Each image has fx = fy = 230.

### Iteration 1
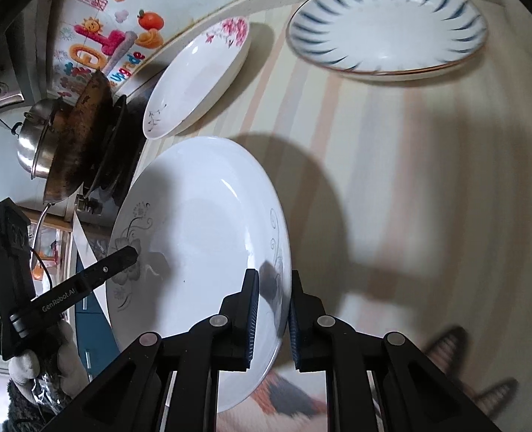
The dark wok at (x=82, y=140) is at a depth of 10.7 in.

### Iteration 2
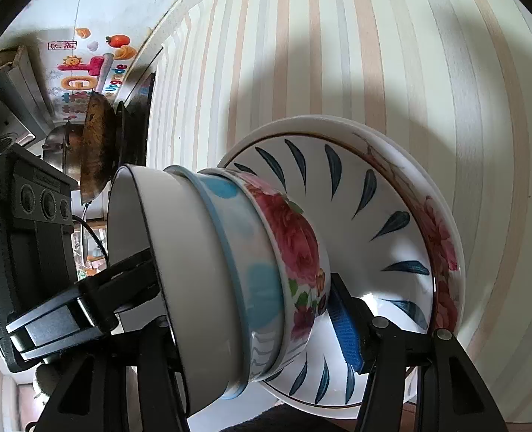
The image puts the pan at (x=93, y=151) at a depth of 14.5 in.
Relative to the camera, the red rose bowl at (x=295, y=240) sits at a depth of 3.3 in.
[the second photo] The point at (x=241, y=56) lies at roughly 7.7 in from the camera.
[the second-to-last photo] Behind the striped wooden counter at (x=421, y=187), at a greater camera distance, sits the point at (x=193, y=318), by 2.0 in.
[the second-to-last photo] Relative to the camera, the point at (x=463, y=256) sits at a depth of 3.4 in.
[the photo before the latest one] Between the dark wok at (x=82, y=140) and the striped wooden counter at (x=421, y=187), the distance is 17.2 in.
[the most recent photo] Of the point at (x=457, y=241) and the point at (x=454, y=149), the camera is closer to the point at (x=457, y=241).
